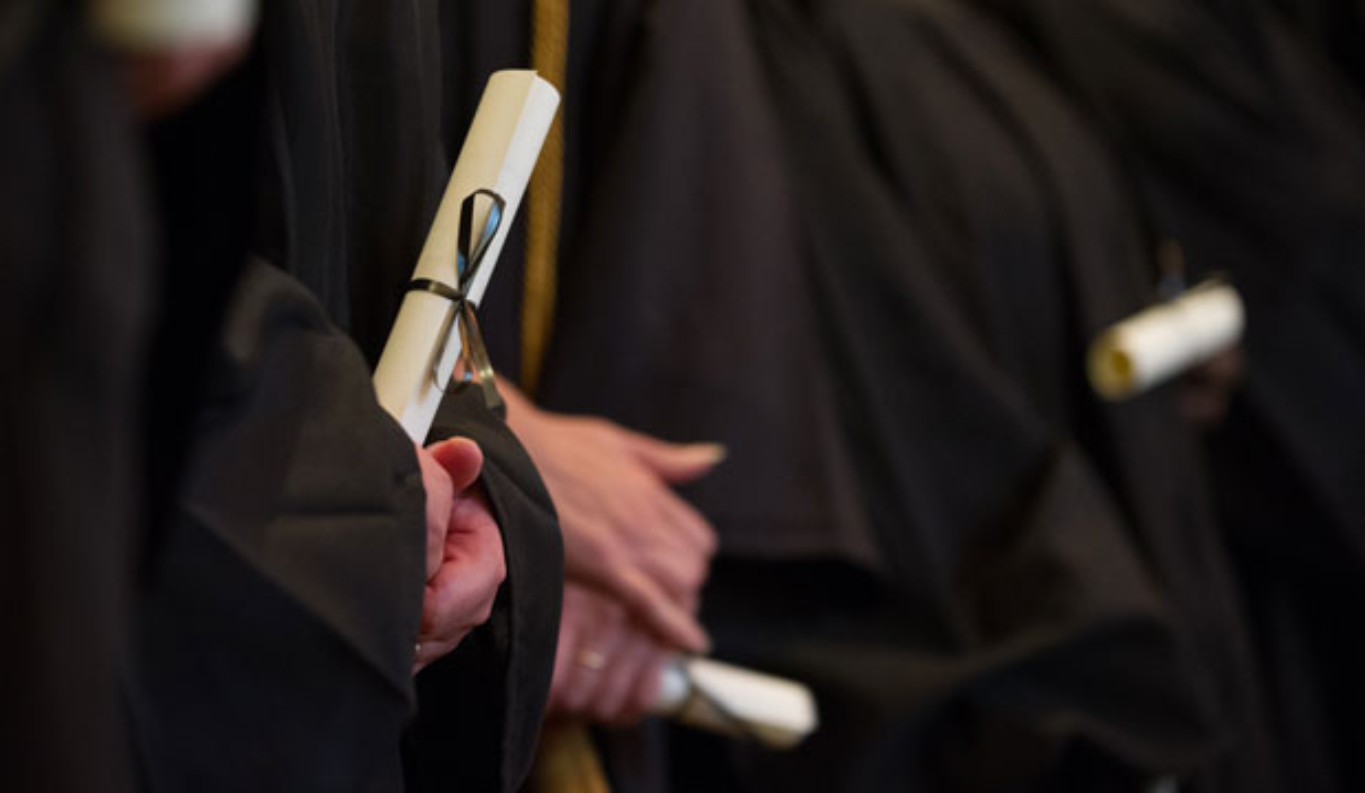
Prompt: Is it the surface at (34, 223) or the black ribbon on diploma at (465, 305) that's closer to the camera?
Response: The surface at (34, 223).

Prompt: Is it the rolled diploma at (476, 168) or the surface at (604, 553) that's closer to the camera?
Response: The rolled diploma at (476, 168).

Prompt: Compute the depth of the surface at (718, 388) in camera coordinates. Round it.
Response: 166 centimetres.

